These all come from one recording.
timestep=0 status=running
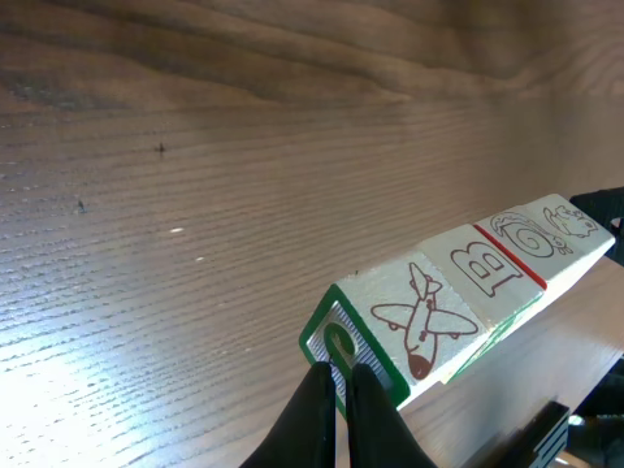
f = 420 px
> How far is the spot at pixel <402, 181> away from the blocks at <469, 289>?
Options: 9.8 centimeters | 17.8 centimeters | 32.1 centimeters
17.8 centimeters
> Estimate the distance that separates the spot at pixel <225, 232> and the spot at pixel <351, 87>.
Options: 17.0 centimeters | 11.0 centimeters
11.0 centimeters
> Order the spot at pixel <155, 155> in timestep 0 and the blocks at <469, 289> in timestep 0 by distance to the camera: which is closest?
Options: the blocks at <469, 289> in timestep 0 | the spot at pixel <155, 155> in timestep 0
the blocks at <469, 289> in timestep 0
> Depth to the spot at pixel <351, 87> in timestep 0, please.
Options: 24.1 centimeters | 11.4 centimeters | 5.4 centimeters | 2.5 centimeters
24.1 centimeters
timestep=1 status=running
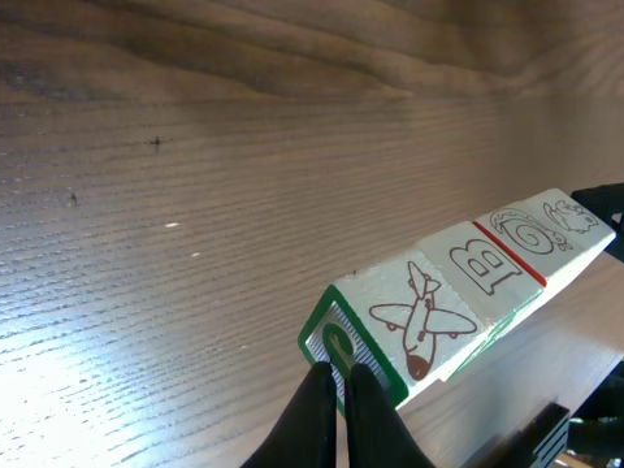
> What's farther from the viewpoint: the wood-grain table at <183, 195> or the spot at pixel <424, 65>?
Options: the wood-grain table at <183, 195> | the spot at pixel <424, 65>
the spot at pixel <424, 65>
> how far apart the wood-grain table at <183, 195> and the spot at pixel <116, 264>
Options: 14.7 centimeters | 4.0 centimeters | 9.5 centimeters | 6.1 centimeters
4.0 centimeters
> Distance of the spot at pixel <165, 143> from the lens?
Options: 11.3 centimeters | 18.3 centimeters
18.3 centimeters
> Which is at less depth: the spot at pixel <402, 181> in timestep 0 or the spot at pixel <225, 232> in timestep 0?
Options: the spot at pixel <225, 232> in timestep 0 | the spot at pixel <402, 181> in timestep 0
the spot at pixel <225, 232> in timestep 0
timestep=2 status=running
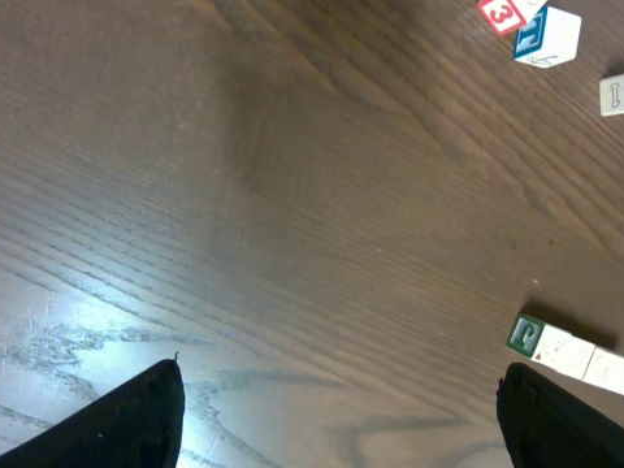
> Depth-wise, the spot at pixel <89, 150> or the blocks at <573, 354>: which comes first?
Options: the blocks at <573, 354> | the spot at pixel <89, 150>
the spot at pixel <89, 150>
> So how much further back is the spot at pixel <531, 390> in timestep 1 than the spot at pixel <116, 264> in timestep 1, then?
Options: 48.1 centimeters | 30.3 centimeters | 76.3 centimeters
30.3 centimeters
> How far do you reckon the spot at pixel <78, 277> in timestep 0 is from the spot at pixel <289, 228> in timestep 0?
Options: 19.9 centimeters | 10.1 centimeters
10.1 centimeters
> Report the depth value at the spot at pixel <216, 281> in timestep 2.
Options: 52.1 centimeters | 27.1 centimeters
27.1 centimeters
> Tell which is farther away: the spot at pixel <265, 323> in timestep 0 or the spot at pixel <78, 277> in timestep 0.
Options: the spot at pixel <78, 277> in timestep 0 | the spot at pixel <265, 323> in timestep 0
the spot at pixel <265, 323> in timestep 0
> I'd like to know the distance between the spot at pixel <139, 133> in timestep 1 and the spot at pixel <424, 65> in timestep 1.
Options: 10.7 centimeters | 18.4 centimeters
18.4 centimeters
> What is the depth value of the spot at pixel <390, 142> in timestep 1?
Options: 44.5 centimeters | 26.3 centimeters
26.3 centimeters
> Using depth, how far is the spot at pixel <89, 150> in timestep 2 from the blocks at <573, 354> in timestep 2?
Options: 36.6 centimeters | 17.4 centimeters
36.6 centimeters
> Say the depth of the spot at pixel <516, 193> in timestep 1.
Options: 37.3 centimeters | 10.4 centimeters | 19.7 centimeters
37.3 centimeters
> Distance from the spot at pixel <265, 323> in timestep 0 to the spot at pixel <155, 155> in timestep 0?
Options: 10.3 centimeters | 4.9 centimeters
10.3 centimeters
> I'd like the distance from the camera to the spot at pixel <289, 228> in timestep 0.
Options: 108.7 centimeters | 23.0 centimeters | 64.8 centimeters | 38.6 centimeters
23.0 centimeters
